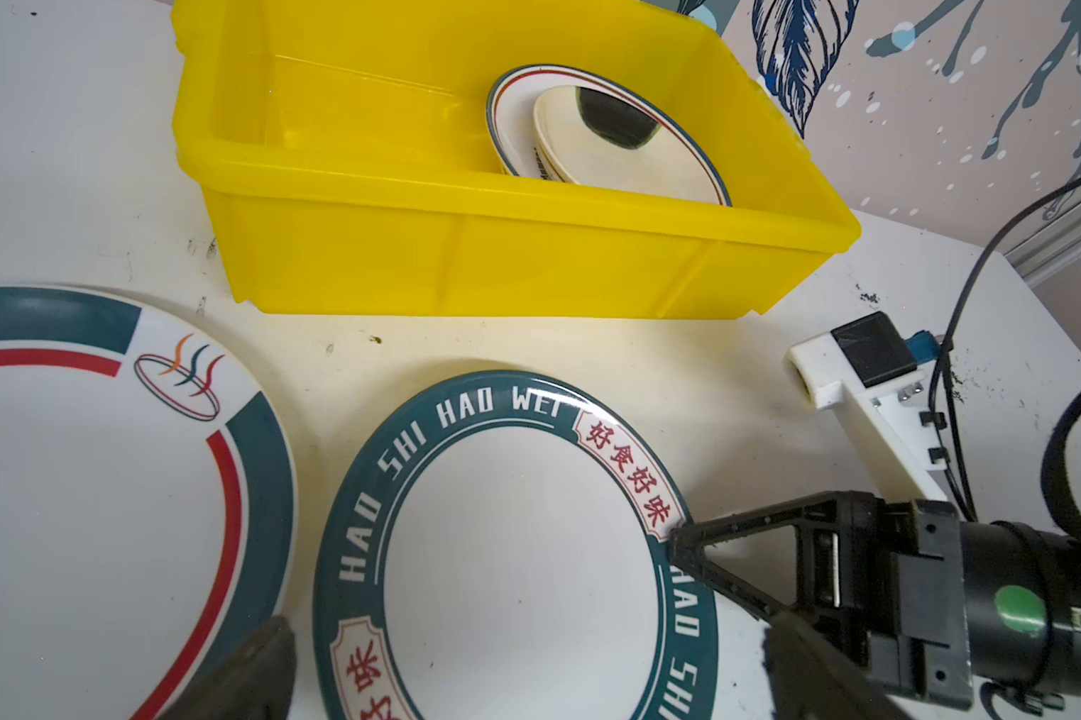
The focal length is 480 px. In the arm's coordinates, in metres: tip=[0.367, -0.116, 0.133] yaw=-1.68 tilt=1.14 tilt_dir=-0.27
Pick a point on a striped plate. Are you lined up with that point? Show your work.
Striped plate: at (35, 500)
Where the gripper would land, going straight down: (425, 693)
Offset right in the image ≈ -0.146 m
Offset up in the image ≈ 0.051 m
Image right, in the arm's axes = (cos(yaw), sin(yaw)) = (cos(-1.68), sin(-1.68)) = (-0.109, -0.994)
Image up, in the arm's axes = (-sin(yaw), cos(yaw)) = (0.994, -0.109)
Move = offset right × image right + offset up × image up = -0.146 × (-0.109, -0.994) + 0.051 × (0.994, -0.109) = (0.067, 0.140) m
New position = tip + move = (0.367, -0.116) + (0.067, 0.140) = (0.434, 0.024) m
Distance to move = √(0.067² + 0.140²) = 0.155 m
Lined up (within 0.02 m)? 0.155 ≥ 0.02, so no
